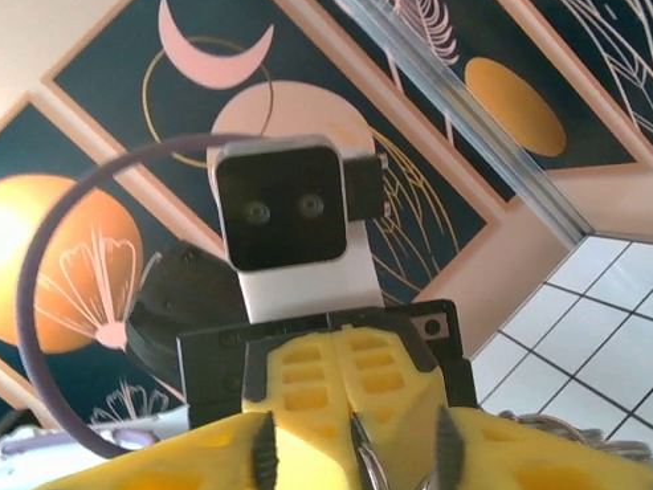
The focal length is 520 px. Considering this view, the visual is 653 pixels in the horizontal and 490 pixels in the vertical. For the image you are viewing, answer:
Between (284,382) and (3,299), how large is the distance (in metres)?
0.78

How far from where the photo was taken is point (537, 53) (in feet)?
1.85

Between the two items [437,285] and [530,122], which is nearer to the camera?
[530,122]

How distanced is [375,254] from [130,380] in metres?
0.42

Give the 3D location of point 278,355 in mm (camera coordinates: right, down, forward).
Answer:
(-14, 33, 156)

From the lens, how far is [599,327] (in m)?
0.60

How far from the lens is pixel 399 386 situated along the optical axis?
0.13 meters

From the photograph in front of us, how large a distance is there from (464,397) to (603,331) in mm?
492

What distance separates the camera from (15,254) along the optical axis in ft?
2.51

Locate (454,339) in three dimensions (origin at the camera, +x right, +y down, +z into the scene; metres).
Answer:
(0.049, 0.036, 0.197)

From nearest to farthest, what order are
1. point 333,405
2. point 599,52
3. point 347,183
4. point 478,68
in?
point 333,405, point 347,183, point 599,52, point 478,68

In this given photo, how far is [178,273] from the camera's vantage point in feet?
0.85

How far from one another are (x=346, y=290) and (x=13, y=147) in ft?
2.40

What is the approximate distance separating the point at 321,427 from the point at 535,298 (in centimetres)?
72.1

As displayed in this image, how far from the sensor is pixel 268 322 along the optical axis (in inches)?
7.46

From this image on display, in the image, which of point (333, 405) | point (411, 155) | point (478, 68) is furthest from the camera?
point (411, 155)

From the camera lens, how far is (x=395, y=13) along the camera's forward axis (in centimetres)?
75.4

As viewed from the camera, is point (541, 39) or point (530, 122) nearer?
point (541, 39)

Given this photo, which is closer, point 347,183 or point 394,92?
point 347,183

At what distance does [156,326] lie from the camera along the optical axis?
0.25 meters

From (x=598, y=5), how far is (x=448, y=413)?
1.560ft

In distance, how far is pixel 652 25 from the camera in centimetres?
41.2

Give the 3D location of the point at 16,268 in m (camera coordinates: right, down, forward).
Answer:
(-0.447, 0.033, 0.767)
